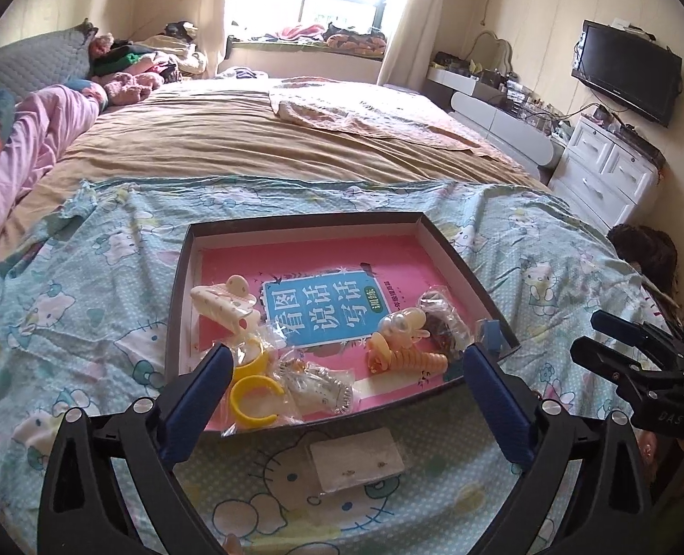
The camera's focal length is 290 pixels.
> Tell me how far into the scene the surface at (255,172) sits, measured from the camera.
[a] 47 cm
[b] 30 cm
a
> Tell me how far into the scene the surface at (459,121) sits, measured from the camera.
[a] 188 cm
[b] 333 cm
a
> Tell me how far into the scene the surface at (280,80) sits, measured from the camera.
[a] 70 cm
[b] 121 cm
b
